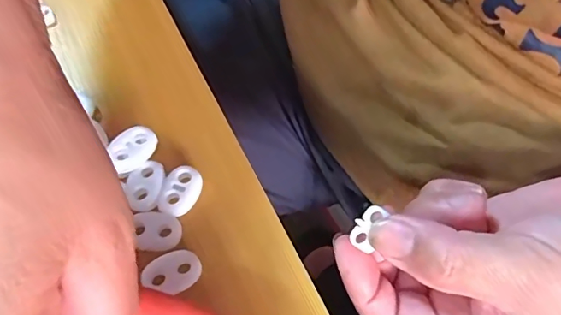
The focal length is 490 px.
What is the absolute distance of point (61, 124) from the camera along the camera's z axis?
107mm

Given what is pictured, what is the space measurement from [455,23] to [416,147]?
66mm

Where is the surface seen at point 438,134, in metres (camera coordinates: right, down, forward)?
(0.079, -0.011, 0.243)

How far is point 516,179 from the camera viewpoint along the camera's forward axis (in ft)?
0.789

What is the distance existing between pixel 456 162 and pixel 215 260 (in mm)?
134

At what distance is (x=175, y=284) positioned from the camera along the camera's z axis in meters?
0.182

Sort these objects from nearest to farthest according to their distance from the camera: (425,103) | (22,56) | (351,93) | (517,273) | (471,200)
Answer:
(22,56), (517,273), (471,200), (425,103), (351,93)

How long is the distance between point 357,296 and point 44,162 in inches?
5.24

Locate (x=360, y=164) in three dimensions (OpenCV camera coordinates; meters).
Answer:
(0.048, 0.004, 0.289)

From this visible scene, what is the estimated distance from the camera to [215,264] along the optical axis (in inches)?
7.31

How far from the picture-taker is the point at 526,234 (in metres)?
0.174

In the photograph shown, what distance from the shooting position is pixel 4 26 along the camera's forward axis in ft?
0.330

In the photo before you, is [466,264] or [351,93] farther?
[351,93]

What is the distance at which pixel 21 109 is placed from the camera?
0.100m

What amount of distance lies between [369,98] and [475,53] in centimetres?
6.2

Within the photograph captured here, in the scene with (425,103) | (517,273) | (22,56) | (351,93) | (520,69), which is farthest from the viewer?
(351,93)

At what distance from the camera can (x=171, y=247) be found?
188 mm

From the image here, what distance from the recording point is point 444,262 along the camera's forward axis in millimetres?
172

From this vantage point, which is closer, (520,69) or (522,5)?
(522,5)

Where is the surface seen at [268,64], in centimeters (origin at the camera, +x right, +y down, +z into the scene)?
(-0.7, -6.0, 31.4)

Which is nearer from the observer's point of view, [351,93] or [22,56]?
[22,56]

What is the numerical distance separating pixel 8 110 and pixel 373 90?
0.195 m

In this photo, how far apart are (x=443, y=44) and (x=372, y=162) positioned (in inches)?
3.23
